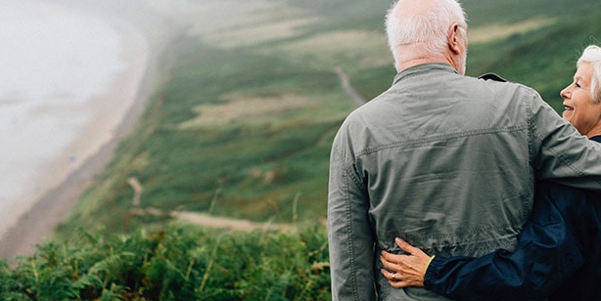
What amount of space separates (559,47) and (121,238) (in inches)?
1350

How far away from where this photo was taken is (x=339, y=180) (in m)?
2.23

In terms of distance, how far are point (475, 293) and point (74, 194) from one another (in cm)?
2835

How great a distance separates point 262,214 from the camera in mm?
21859

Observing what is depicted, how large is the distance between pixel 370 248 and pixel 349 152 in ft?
1.41

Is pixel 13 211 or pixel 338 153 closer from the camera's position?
pixel 338 153

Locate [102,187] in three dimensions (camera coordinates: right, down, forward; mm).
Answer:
(-10100, 1875, 27870)

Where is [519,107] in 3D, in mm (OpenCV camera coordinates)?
(853, -170, 2084)

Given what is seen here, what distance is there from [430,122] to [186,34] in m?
69.7

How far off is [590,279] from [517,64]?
112 ft

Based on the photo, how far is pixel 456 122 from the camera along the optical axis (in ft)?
6.83

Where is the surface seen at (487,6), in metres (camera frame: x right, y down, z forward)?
(18.91, -14.56, 54.10)

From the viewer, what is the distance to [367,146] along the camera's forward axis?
85.2 inches

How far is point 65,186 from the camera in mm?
28879

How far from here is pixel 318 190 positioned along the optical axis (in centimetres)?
2281

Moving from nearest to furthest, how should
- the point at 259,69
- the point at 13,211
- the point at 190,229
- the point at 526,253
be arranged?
the point at 526,253, the point at 190,229, the point at 13,211, the point at 259,69

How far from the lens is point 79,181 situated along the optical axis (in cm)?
2943

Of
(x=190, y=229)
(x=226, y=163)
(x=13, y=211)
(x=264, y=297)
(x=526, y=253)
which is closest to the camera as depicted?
(x=526, y=253)

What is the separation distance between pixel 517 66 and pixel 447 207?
33880 millimetres

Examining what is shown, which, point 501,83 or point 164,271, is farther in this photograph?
point 164,271

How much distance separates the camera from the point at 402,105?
216 centimetres

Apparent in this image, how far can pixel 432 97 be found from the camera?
2.13 metres
